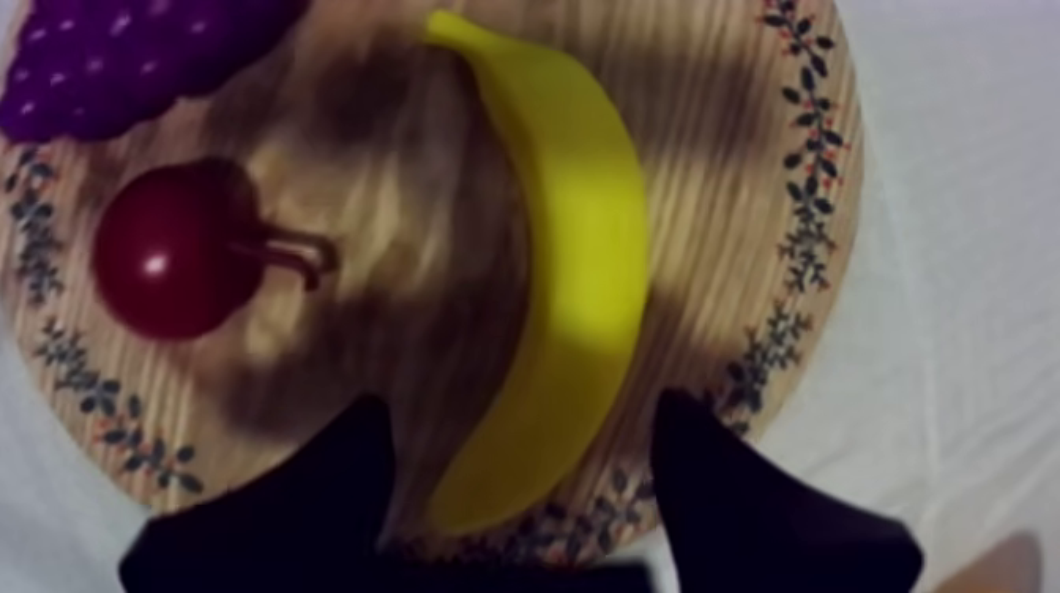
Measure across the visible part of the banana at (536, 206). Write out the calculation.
Actual size ≈ 12.3 cm
Edge pixels: (536, 46), (538, 498)
Apparent size = √((538 - 536)² + (498 - 46)²) = 452 px
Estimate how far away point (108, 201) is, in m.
0.156
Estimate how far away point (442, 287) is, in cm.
18.0
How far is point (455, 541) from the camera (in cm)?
18.1
